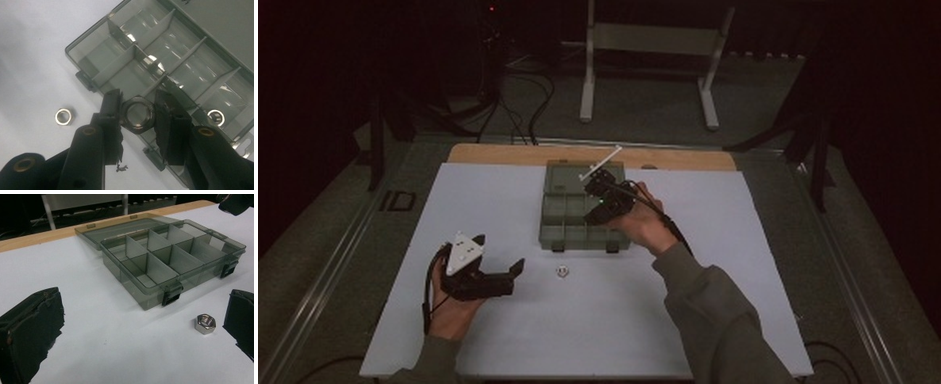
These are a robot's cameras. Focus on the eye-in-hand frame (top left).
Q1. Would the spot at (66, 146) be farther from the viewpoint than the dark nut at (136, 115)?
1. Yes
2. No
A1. 1

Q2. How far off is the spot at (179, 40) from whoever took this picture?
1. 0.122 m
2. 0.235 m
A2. 2

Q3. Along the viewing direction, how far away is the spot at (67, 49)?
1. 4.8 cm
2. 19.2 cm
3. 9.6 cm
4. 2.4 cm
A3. 2

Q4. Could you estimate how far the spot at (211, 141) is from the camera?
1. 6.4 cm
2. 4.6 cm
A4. 1

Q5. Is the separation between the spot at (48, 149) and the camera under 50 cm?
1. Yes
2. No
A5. 1

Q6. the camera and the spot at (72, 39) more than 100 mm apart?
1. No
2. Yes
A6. 2

